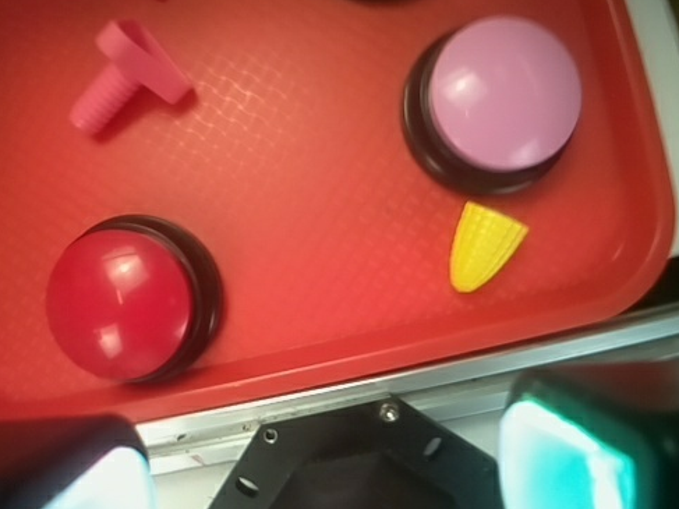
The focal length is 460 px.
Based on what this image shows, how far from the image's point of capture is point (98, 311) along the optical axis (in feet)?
0.672

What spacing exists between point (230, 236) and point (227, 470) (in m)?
0.123

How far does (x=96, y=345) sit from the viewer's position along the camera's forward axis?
0.206 metres

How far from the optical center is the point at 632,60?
0.770ft

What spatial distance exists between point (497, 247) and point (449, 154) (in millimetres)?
49

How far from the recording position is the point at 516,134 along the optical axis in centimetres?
21.5

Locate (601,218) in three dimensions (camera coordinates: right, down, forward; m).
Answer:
(0.139, -0.020, 0.243)

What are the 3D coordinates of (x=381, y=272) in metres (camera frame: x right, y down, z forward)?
(0.022, 0.009, 0.239)

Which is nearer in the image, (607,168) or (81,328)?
(81,328)

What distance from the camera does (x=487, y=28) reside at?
21.6 cm

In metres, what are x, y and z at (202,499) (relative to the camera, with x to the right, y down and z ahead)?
(-0.072, 0.130, 0.232)

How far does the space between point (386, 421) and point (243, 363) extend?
78 millimetres

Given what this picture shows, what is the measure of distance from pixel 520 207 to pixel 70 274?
226 millimetres

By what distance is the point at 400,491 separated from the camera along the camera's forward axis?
18.7 centimetres

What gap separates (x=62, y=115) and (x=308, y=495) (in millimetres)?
231

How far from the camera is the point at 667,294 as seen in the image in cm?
24.0

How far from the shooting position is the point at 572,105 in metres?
0.215

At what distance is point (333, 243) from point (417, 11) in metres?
0.131

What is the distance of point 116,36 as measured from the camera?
197 millimetres
